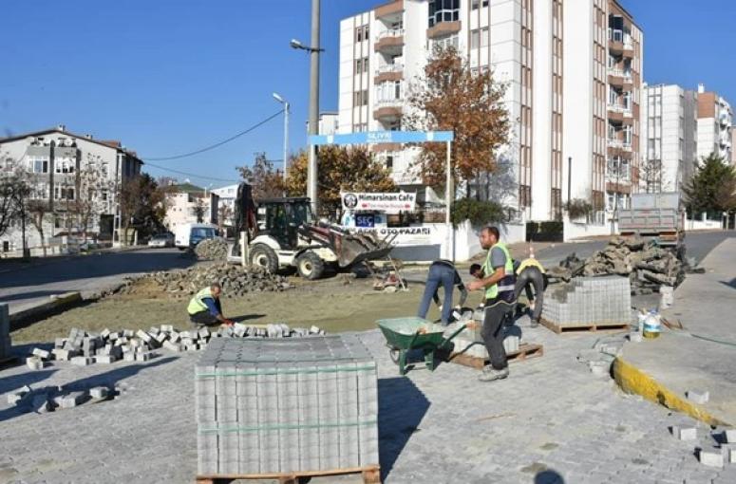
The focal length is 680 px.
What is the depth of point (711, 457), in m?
4.863
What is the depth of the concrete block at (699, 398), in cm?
618.0
